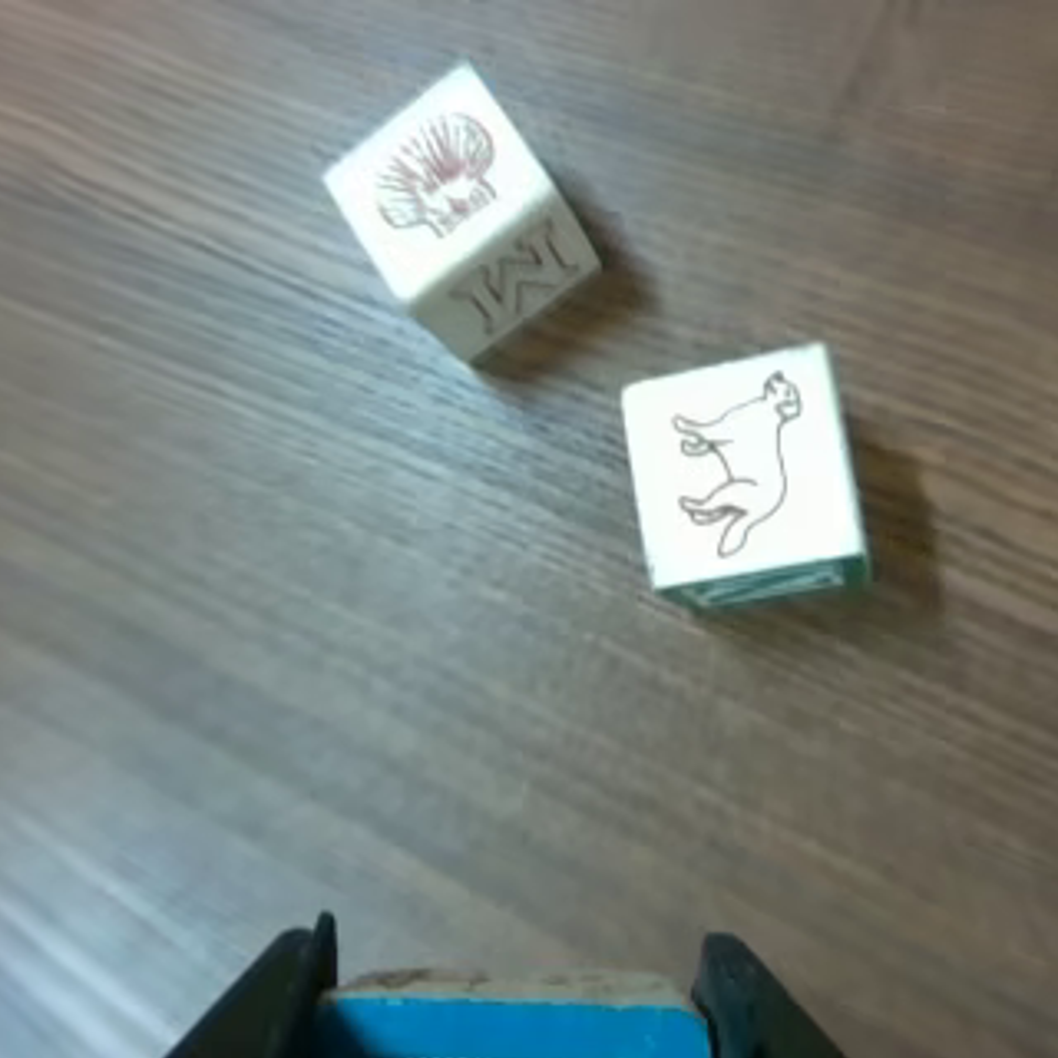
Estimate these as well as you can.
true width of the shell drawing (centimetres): 2.1
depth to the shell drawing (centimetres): 16.9
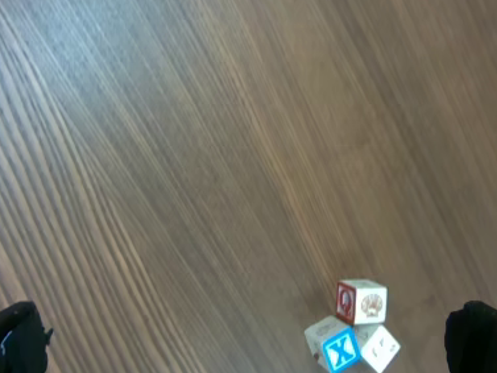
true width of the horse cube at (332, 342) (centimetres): 3.5
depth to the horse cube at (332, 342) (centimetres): 34.0
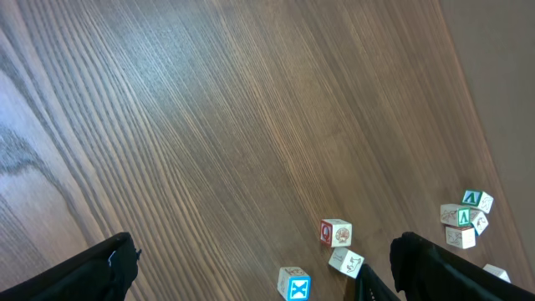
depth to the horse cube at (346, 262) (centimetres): 35.5
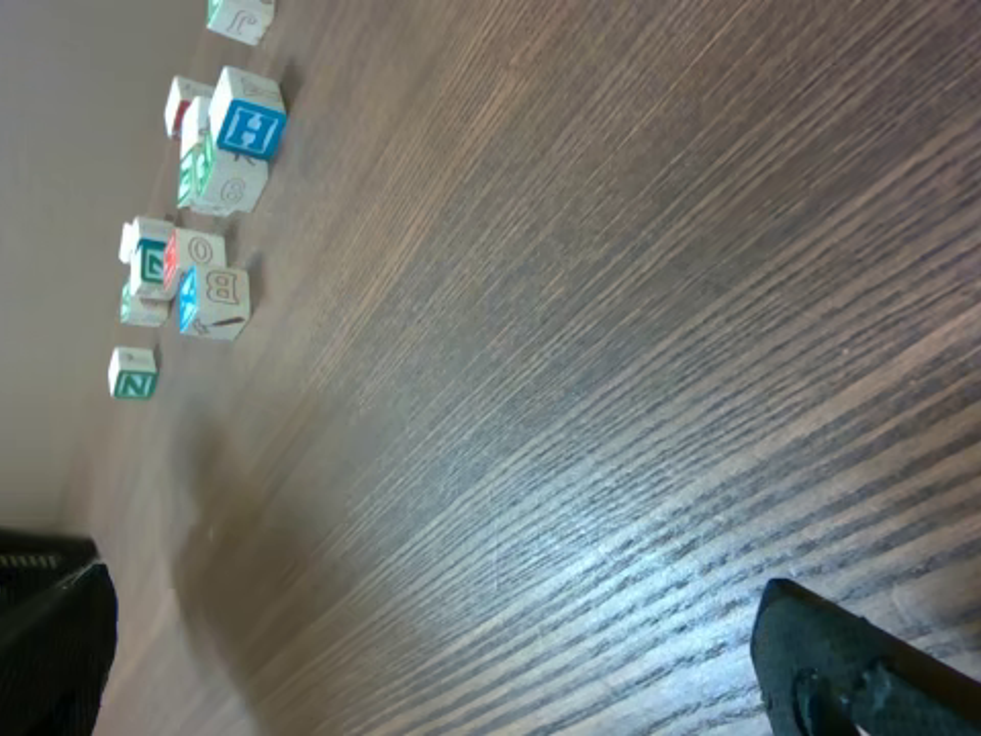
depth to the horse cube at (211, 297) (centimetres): 34.7
